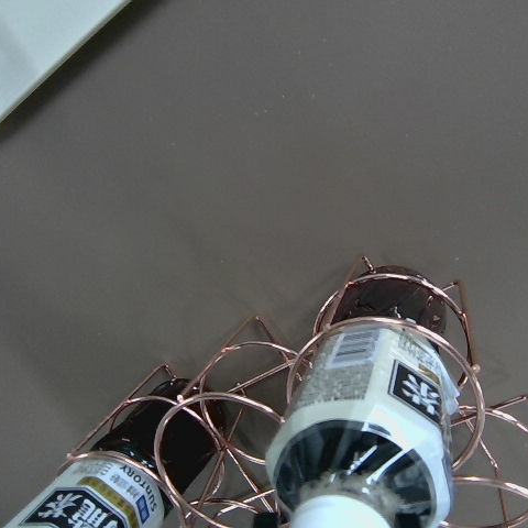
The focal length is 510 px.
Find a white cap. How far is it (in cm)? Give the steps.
Location: (325, 510)
Opposite edges: (295, 511), (375, 511)
Apparent size = 375 − 295 = 80 px
Physical size ≈ 2.3 cm
Distance from the camera = focal length × physical size / apparent size = 510 × 2.3 / 80 = 14.7 cm
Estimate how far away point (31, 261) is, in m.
0.38
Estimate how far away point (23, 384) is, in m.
0.42
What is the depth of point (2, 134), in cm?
35.6
